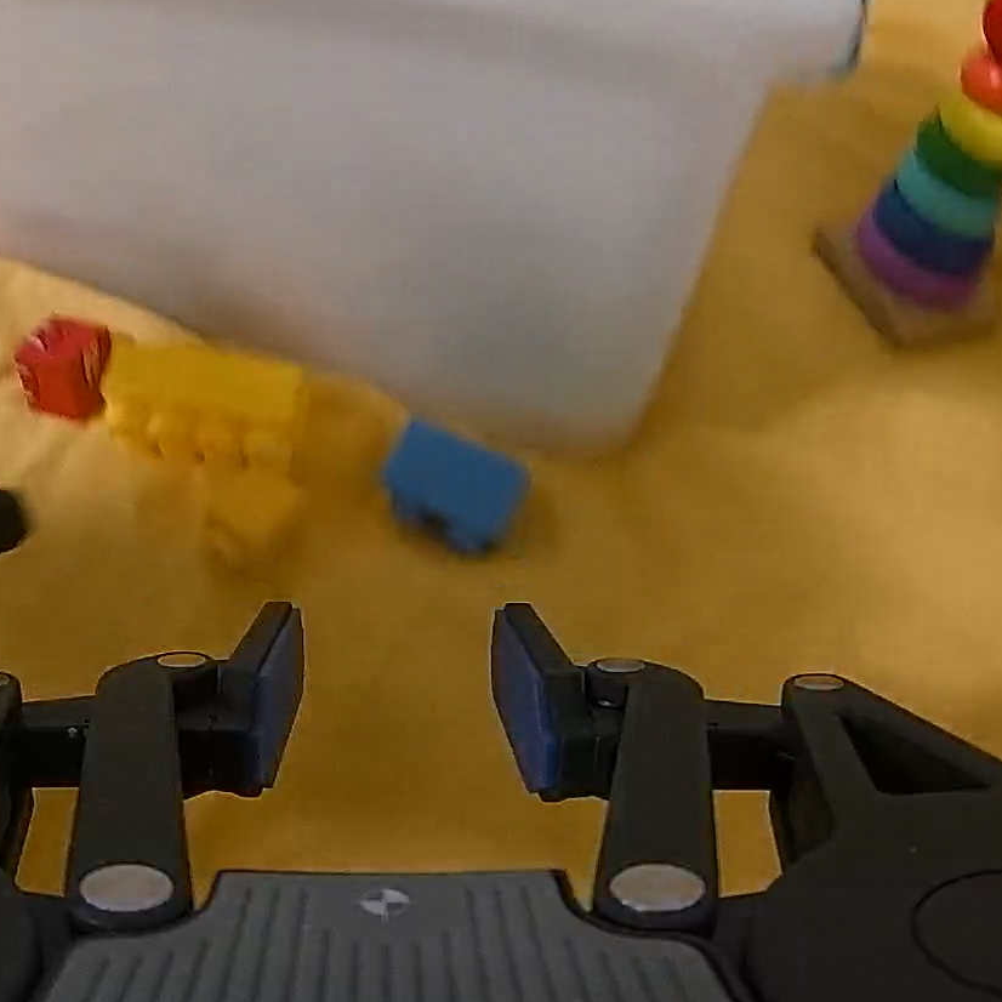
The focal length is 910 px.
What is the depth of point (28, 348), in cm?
22.0
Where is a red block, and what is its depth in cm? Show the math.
Location: (64, 369)
Edge pixels: (54, 416), (67, 316)
Apparent size = sqrt((67 - 54)**2 + (416 - 316)**2) = 101 px
Physical size ~ 2.6 cm
Depth = focal length * physical size / apparent size = 910 * 2.6 / 101 = 23.4 cm
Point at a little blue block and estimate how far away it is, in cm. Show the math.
Location: (453, 490)
Edge pixels: (385, 463), (515, 518)
Apparent size = sqrt((515 - 385)**2 + (518 - 463)**2) = 141 px
Physical size ~ 3.1 cm
Depth = focal length * physical size / apparent size = 910 * 3.1 / 141 = 20.0 cm
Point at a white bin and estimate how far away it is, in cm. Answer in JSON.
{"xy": [313, 108], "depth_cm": 17.3}
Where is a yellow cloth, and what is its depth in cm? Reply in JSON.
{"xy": [835, 569], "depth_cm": 19.8}
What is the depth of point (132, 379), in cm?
20.8
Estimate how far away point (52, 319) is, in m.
0.228
